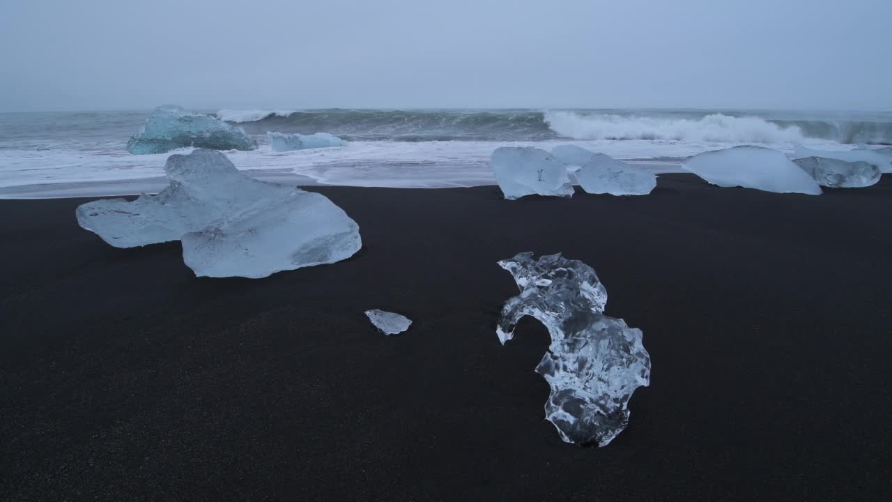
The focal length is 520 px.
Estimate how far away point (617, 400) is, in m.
1.611
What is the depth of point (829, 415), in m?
1.673
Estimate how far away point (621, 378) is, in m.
1.624
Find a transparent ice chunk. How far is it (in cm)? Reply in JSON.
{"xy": [578, 346], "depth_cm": 169.0}
